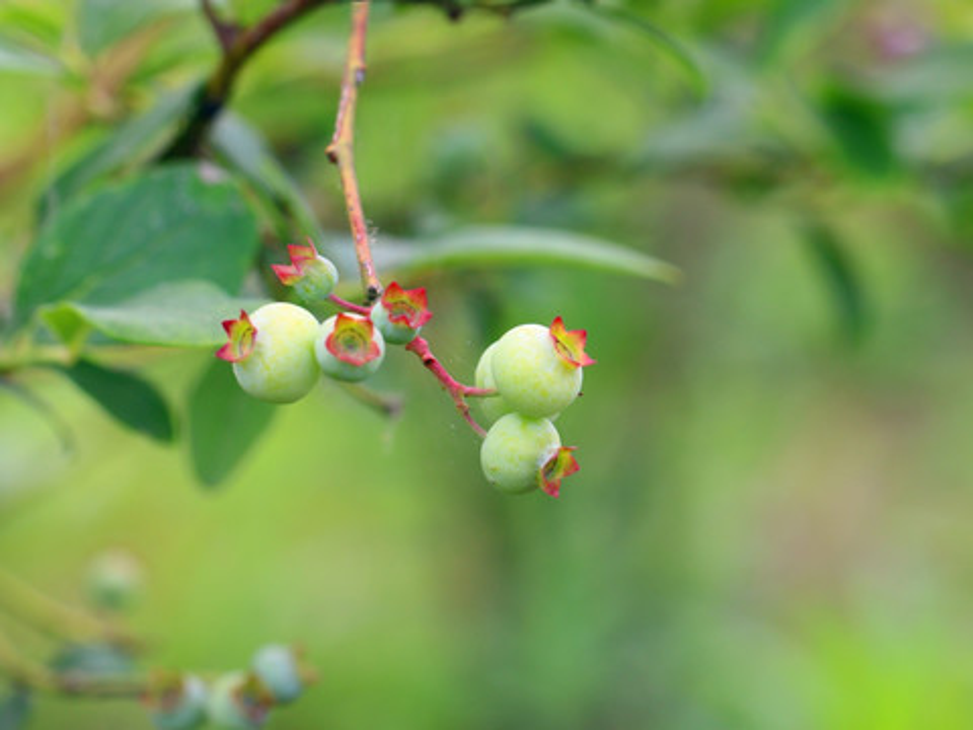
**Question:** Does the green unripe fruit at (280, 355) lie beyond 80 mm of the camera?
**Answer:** Yes.

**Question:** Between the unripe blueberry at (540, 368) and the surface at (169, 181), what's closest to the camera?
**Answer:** unripe blueberry at (540, 368)

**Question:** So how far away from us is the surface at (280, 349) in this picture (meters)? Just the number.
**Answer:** 0.194

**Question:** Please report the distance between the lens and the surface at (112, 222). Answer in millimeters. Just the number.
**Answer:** 258

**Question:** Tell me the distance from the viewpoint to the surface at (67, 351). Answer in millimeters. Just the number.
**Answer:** 252

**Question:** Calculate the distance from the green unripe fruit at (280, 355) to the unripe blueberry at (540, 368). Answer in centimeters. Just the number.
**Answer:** 2.8

